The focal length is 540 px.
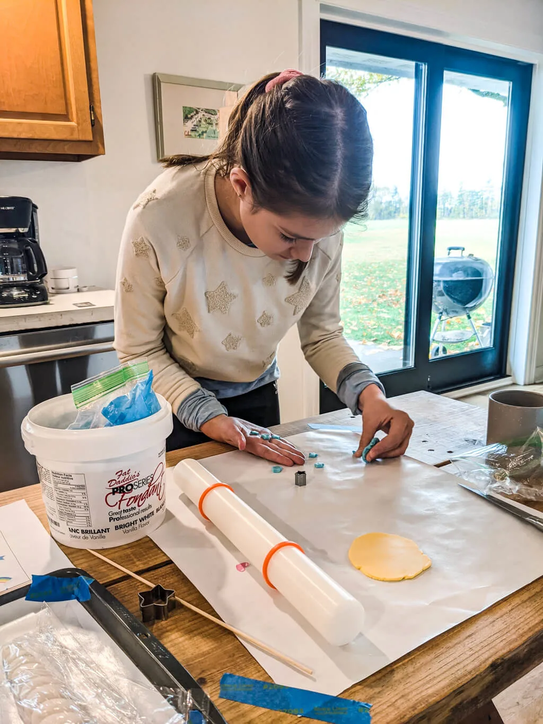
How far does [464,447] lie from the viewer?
3.13ft

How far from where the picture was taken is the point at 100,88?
1993 millimetres

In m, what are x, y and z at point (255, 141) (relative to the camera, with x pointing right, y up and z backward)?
(-0.02, 0.32, -0.78)

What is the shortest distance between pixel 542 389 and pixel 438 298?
0.97 meters

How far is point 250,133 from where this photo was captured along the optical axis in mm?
798

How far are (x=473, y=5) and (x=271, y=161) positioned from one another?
2896mm

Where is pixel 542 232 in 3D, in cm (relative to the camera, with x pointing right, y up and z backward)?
(170, 81, -341)

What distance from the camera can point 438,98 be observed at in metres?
2.93

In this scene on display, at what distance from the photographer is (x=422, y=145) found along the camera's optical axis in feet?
9.66

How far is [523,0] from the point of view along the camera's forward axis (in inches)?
123

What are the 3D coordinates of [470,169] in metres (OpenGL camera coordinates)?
(1.18, 1.15, -3.24)

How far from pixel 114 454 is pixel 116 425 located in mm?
32

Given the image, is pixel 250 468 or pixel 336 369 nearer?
pixel 250 468

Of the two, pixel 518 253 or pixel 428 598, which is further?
pixel 518 253

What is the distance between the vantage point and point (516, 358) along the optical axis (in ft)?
12.0

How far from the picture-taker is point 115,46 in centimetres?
200

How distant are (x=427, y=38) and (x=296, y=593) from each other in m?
3.08

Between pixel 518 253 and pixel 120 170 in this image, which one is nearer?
pixel 120 170

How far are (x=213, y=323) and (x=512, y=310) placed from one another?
3100 millimetres

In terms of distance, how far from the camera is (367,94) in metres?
2.75

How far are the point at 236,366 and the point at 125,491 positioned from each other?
1.86 ft

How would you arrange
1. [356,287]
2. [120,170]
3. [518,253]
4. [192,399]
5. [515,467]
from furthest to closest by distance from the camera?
[518,253] > [356,287] > [120,170] > [192,399] > [515,467]

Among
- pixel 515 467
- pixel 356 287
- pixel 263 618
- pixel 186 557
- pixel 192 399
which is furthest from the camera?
pixel 356 287
